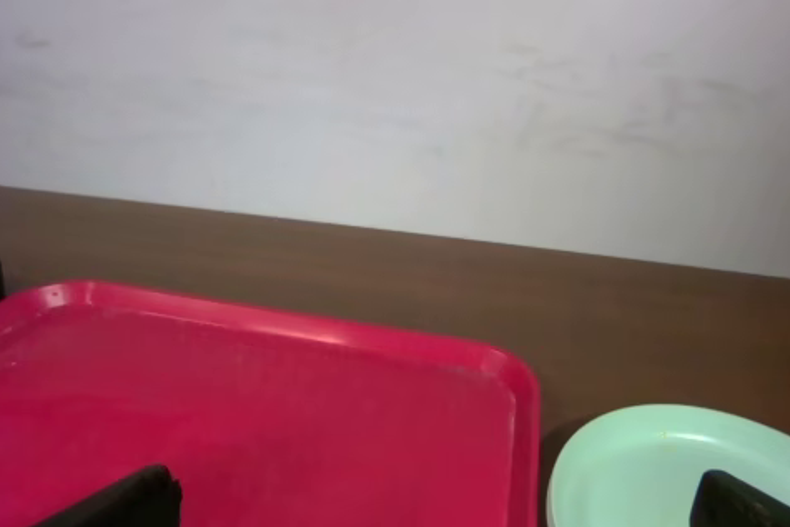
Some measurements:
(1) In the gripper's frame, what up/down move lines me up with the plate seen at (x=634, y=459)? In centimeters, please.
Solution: down: 15.6 centimeters
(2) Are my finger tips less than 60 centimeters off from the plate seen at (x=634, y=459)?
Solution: yes
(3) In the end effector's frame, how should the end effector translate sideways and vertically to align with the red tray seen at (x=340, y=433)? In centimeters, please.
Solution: left: 6.0 centimeters and down: 15.0 centimeters
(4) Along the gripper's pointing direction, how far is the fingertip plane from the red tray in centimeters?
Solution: 20.5 centimeters
